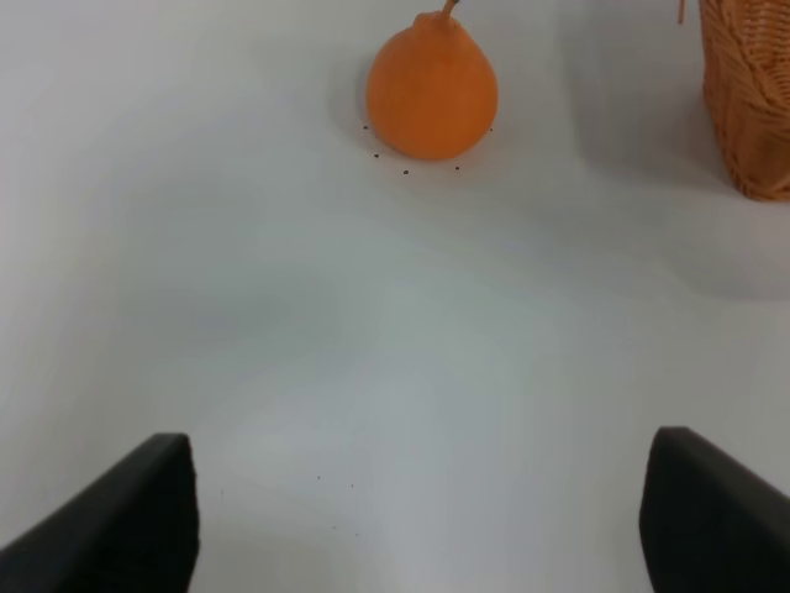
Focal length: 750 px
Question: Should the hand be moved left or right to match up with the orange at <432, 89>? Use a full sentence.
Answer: Relative to the end effector, the orange at <432, 89> falls on the right.

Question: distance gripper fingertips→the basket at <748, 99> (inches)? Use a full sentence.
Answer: Measured from the fingertips, the basket at <748, 99> is 15.1 inches away.

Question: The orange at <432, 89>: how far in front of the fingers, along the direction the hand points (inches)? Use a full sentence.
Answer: Along the gripper's pointing direction, the orange at <432, 89> lies ahead of the fingertips by 14.1 inches.

